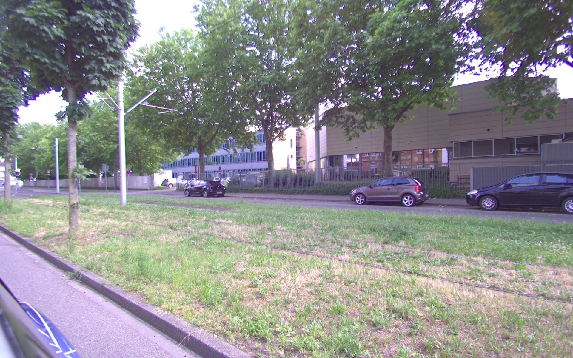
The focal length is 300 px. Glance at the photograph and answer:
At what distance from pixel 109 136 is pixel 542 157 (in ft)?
173

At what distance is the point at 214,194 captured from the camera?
24.1 m

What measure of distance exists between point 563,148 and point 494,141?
8142 millimetres

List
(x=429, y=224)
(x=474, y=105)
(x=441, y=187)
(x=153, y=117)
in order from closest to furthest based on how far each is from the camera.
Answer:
1. (x=429, y=224)
2. (x=441, y=187)
3. (x=474, y=105)
4. (x=153, y=117)

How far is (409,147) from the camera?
83.9ft

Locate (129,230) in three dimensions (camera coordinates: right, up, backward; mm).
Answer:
(-4247, -1422, -8320)

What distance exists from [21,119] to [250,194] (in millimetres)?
16566

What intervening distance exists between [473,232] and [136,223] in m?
9.35

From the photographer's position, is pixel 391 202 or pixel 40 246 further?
pixel 391 202

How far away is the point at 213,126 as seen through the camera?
32420 mm

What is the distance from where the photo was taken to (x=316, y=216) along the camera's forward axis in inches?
396

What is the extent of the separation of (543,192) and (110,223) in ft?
50.0

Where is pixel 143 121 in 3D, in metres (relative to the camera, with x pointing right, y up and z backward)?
(-15.29, 6.04, -32.83)

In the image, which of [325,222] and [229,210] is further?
[229,210]

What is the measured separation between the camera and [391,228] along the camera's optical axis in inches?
283

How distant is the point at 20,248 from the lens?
709 centimetres

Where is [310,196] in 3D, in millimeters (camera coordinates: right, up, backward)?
(2150, -1345, -22823)

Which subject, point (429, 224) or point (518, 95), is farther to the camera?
point (518, 95)

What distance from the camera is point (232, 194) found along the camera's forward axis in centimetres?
2849

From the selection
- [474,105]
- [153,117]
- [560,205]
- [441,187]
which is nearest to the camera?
[560,205]

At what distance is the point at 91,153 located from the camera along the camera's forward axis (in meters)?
40.3

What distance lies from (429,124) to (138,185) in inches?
1474

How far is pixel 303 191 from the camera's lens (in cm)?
2345
